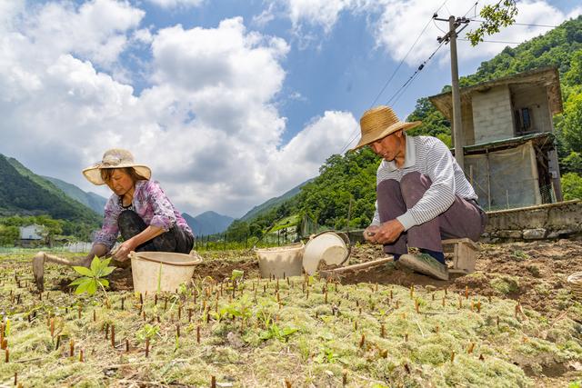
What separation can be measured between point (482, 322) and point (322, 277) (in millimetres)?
1288

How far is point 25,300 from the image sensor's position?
8.68 ft

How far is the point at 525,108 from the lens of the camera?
1631 centimetres

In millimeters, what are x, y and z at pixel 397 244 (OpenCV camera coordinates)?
(957, 456, 3246)

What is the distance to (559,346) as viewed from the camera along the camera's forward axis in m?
1.75

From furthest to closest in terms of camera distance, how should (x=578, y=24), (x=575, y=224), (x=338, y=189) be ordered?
(x=578, y=24)
(x=338, y=189)
(x=575, y=224)

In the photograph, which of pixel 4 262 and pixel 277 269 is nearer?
pixel 277 269

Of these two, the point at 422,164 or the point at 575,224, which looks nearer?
the point at 422,164

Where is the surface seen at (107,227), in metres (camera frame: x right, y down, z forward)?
(-1.78, 0.33, 3.52)

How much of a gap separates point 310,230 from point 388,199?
399 inches

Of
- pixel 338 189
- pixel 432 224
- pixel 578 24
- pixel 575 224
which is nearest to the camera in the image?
pixel 432 224

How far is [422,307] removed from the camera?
2.11 m

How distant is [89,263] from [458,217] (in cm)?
313

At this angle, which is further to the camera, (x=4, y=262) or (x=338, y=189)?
(x=338, y=189)

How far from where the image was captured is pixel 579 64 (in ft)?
131

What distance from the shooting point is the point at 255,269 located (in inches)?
183

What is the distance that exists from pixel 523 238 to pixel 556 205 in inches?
34.8

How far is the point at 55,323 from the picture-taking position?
1808mm

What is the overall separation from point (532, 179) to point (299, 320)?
1510 cm

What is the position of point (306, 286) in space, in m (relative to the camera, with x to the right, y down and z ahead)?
(0.11, 0.66, 2.59)

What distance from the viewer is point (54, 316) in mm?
2031

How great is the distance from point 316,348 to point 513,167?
15576 millimetres

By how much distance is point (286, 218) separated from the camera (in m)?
39.9
